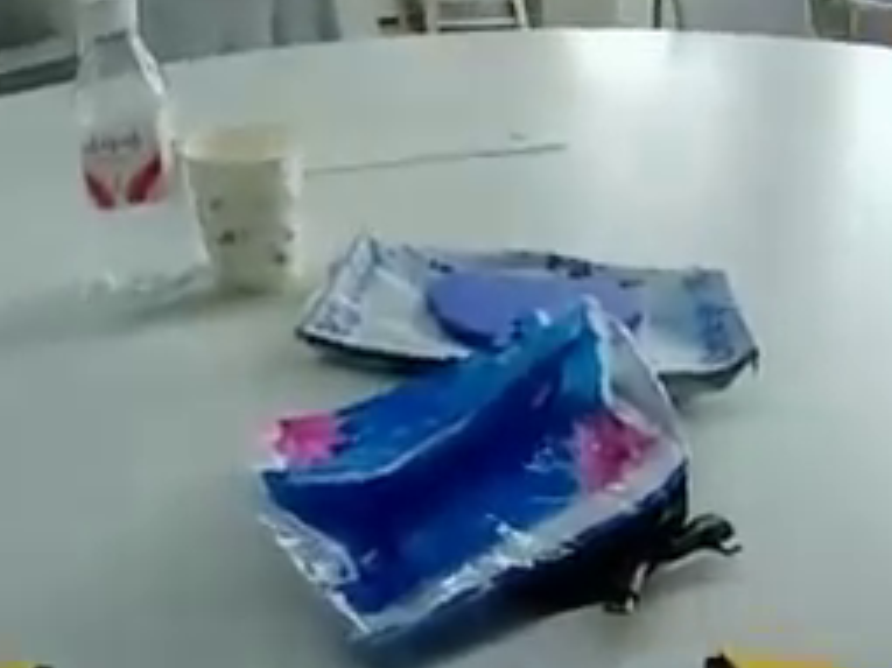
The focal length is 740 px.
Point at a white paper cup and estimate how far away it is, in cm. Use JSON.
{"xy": [243, 169], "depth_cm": 37.2}
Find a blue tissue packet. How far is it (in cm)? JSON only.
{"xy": [522, 466], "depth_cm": 24.4}
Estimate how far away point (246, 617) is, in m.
0.233
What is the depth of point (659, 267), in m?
0.423
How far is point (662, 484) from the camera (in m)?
0.231
